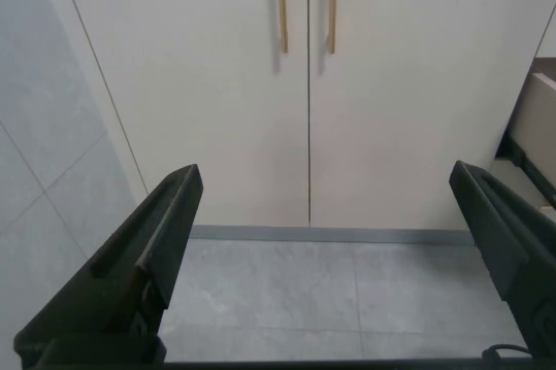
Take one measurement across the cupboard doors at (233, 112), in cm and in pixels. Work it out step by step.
True span ≈ 39.5 cm
Opposite edges: (118, 112), (307, 112)
Span in the image = 307 - 118 = 189 px
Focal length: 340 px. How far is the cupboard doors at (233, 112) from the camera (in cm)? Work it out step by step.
Depth = focal length * true span / span in the image = 340 * 39.5 / 189 = 71.1 cm
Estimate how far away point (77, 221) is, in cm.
63.7
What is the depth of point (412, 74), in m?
0.638
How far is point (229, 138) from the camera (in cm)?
73.8
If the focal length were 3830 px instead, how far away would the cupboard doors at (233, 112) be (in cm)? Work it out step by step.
Depth = focal length * true span / span in the image = 3830 * 39.5 / 189 = 800.4 cm
